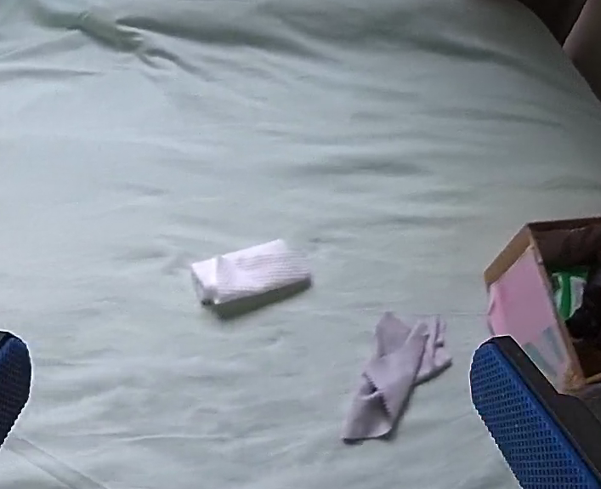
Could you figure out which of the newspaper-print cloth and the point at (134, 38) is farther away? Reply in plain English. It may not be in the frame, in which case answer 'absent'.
absent
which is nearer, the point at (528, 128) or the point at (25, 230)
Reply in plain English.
From the camera's viewpoint, the closer of the point at (528, 128) and the point at (25, 230) is the point at (25, 230).
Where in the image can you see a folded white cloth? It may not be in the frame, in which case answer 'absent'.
(251, 277)
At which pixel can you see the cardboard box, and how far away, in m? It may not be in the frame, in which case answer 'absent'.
(513, 260), 0.528 meters
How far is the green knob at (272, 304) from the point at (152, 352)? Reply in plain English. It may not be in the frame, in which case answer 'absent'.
absent
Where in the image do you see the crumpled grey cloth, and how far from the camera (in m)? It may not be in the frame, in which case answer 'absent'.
(395, 375), 0.516 meters
